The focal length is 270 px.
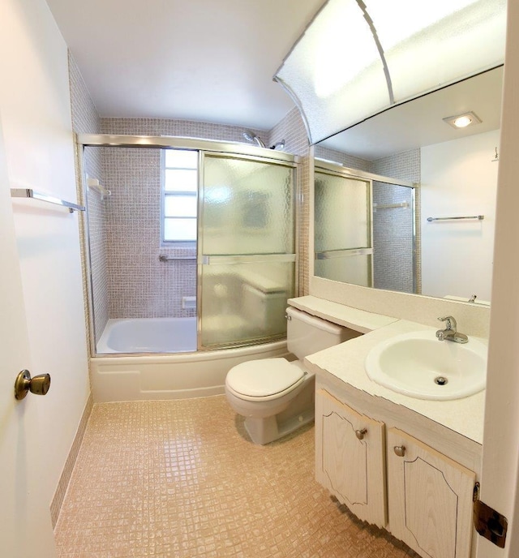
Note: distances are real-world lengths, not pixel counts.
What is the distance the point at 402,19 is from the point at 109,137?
182cm

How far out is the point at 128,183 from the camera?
111 inches

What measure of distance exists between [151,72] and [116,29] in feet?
1.30

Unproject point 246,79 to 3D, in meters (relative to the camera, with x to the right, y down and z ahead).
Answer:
(-0.09, -1.46, 2.00)

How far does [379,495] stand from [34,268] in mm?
1557

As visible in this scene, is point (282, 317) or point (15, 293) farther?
point (282, 317)

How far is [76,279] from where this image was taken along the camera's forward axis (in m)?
1.73

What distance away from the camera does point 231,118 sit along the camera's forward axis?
2.70 metres

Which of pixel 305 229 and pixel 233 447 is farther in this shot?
pixel 305 229

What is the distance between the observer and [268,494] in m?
1.33

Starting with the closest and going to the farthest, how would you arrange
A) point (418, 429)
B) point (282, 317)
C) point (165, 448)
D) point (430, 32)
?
point (418, 429) → point (430, 32) → point (165, 448) → point (282, 317)

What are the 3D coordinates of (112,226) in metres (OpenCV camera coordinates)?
(-1.52, -0.54, 2.83)

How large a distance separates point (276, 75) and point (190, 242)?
177 cm

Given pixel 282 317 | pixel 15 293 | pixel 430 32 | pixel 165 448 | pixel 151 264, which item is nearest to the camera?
pixel 15 293

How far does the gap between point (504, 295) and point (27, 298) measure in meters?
1.43

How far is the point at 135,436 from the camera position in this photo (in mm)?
1723

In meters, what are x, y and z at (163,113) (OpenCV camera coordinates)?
(-0.91, -1.57, 2.61)

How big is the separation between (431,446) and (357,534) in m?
0.71

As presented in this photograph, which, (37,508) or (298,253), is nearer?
(37,508)

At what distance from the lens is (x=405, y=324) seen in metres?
1.40

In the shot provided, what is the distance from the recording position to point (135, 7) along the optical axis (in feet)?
4.61

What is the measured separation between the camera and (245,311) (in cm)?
229

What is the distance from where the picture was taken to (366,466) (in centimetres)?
92
